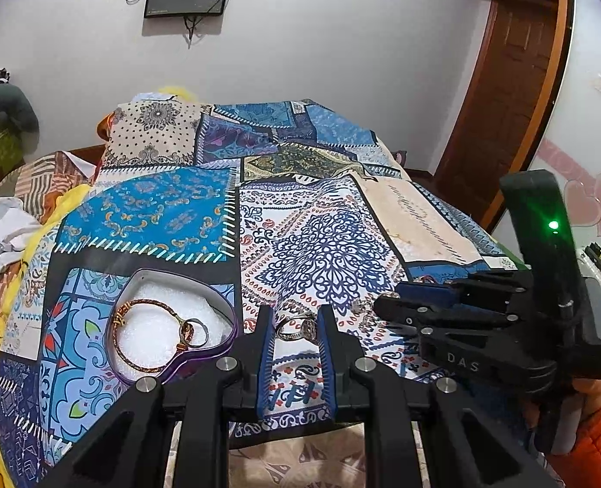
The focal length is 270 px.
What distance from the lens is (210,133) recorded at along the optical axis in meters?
0.582

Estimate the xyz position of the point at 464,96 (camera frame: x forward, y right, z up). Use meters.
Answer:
(1.625, 1.339, 1.205)

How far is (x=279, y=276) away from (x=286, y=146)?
14.38 inches

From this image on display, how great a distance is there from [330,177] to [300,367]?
0.997 feet

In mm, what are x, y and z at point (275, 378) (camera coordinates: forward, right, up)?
(146, -15, -81)

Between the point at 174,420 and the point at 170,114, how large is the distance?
2.093ft

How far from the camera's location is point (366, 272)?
0.755ft

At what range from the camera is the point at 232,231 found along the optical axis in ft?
0.947

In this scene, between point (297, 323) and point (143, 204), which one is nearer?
point (297, 323)

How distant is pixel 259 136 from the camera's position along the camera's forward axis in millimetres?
662

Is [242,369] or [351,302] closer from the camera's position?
[242,369]

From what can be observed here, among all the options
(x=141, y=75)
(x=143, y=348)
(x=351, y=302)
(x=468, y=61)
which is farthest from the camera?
(x=468, y=61)

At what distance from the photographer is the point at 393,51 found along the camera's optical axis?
132.0 cm

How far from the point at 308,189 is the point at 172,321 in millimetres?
258

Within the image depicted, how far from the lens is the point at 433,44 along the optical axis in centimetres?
132.1

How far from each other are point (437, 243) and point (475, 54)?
2.218 meters

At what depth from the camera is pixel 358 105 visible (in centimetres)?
156.3

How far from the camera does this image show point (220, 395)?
6.4 centimetres

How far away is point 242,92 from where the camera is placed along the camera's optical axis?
1.286 meters

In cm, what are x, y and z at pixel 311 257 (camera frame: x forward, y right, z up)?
(23.8, 1.0, -1.2)

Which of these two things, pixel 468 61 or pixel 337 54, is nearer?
pixel 337 54

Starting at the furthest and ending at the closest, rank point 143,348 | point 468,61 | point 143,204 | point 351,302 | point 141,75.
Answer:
point 468,61 > point 141,75 > point 143,204 > point 351,302 > point 143,348

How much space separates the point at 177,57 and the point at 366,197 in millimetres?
1324
